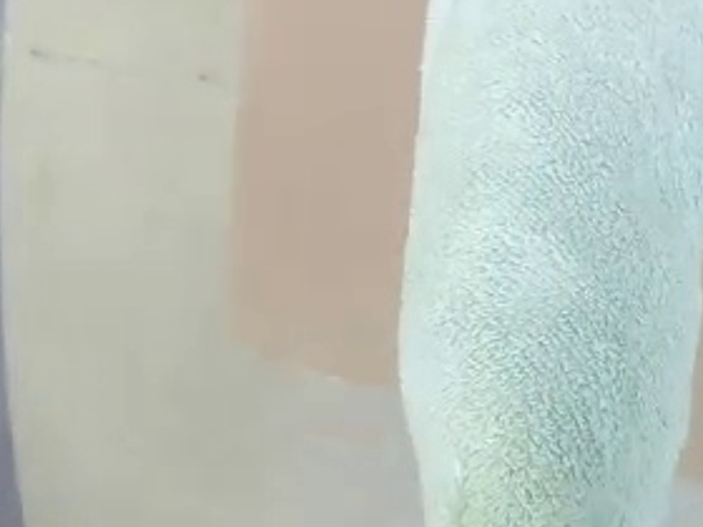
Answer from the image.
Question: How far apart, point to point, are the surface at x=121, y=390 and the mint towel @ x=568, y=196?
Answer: 73.6 inches

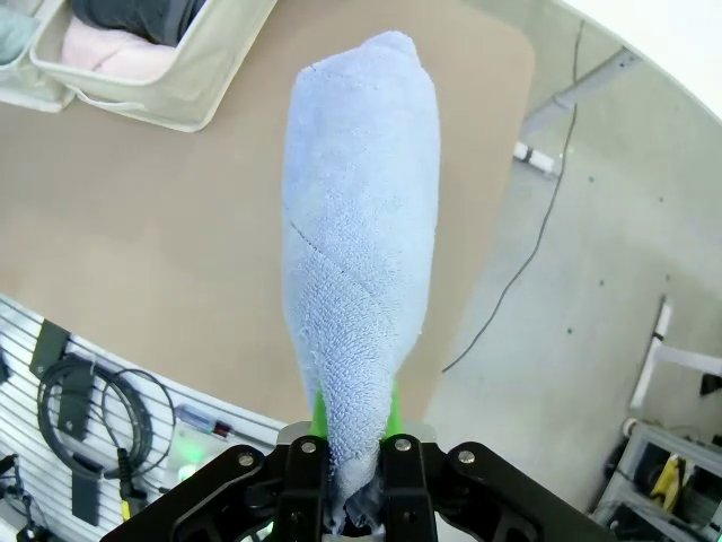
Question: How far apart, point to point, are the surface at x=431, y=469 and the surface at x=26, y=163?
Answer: 24.6 inches

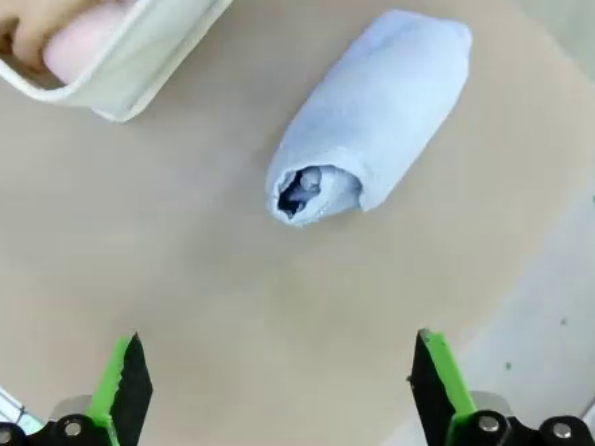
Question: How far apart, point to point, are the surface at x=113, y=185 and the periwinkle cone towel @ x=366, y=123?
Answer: 8.6 inches

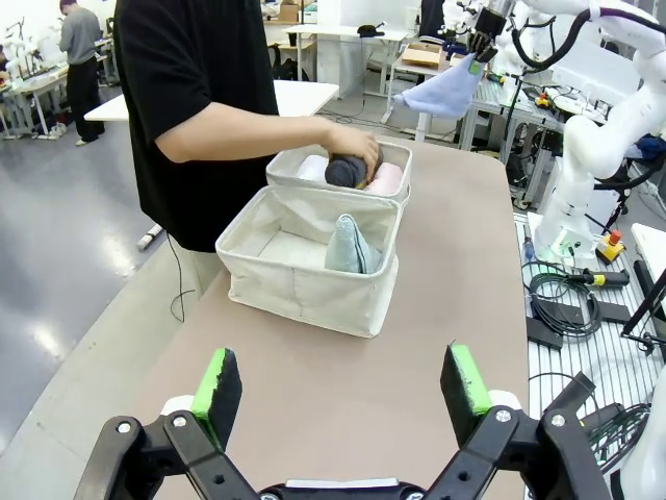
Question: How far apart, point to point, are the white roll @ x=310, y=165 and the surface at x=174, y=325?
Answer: 47.0 inches

